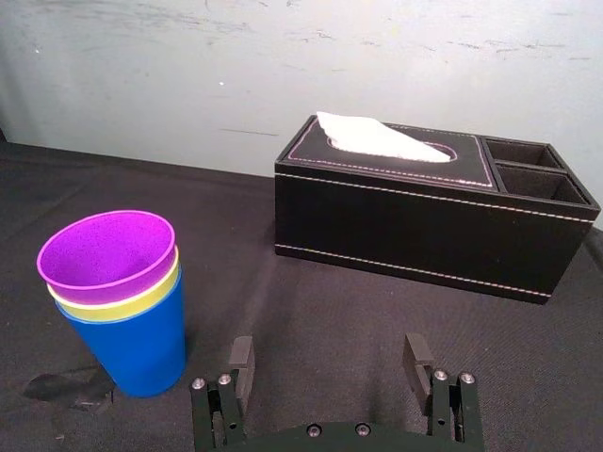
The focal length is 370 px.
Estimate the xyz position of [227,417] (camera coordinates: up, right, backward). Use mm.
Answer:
(-70, -29, -139)

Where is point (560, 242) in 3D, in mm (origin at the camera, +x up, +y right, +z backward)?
(-8, 188, -272)

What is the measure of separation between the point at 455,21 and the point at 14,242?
628 mm

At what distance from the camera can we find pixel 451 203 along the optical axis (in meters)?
0.28

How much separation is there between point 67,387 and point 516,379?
29.7 cm

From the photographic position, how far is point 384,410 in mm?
230

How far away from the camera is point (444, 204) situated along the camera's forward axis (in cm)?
27.9

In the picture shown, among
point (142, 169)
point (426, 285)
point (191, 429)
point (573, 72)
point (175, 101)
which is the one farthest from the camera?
point (175, 101)

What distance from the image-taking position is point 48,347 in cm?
25.8

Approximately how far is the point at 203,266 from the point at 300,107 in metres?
0.43

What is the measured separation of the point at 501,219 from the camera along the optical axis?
27.3cm

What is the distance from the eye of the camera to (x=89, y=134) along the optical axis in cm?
82.2

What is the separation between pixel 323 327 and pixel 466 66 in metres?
0.50

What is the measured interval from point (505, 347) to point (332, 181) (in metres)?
0.18

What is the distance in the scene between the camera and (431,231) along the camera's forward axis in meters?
0.29

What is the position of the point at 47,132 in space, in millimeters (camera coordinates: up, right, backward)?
(230, -594, -847)

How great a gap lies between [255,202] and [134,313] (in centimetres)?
26.1

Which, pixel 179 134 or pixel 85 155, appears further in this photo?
pixel 179 134

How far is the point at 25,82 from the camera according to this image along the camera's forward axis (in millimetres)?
786

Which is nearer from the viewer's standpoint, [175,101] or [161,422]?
[161,422]

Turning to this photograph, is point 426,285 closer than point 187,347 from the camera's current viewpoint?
No

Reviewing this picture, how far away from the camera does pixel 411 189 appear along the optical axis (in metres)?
0.28

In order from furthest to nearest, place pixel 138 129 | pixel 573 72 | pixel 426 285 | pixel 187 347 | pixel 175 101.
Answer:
pixel 138 129 → pixel 175 101 → pixel 573 72 → pixel 426 285 → pixel 187 347
